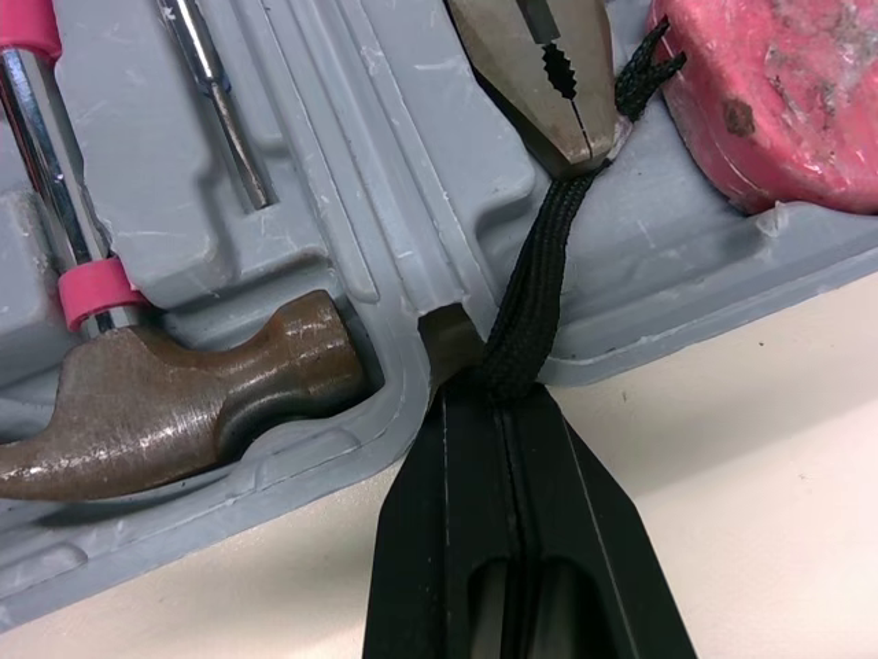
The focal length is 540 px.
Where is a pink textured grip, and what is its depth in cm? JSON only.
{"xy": [96, 287], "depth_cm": 8.8}
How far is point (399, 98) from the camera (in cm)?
9.0
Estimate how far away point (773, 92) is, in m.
0.09
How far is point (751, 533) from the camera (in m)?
0.10
